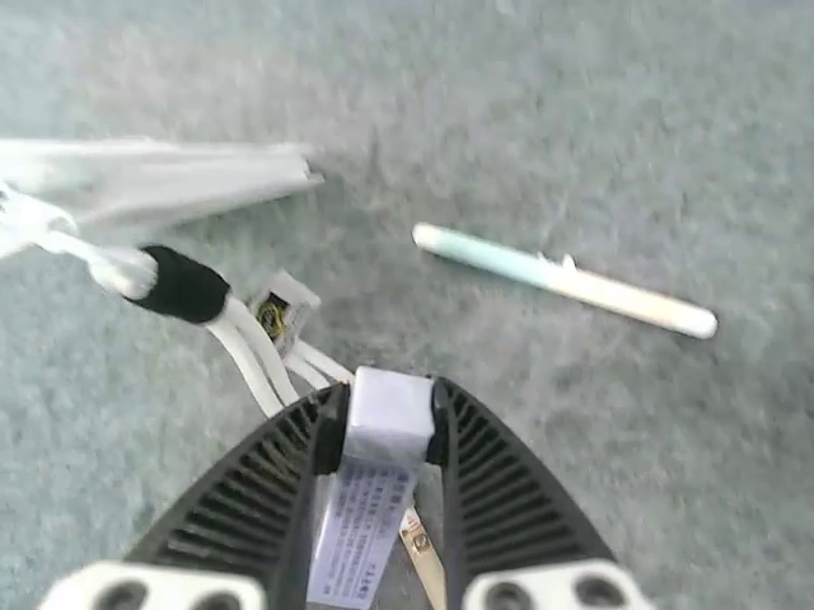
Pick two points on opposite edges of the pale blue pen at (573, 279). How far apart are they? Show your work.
Actual span ≈ 15.1 cm
Edges: (413, 228), (716, 325)
Span in the image = √((716 - 413)² + (325 - 228)²) = 318 px
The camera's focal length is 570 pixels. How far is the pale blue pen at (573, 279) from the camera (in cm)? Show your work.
Distance from the camera = focal length · actual span / span in the image = 570 · 15.1 / 318 = 27.1 cm
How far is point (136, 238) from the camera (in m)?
0.361
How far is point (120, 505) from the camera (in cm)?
30.5
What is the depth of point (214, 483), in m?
0.097
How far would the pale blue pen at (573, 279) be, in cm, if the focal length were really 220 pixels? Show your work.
Distance from the camera = focal length · actual span / span in the image = 220 · 15.1 / 318 = 10.4 cm
